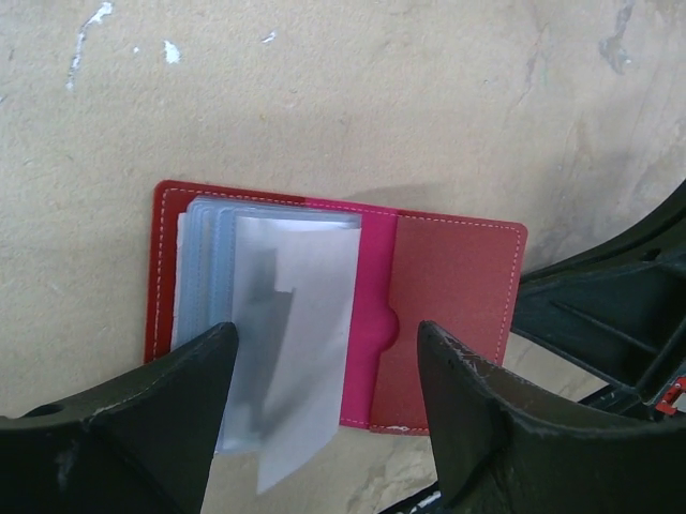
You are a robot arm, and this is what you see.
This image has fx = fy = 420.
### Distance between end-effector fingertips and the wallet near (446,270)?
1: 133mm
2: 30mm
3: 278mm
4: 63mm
4: 63mm

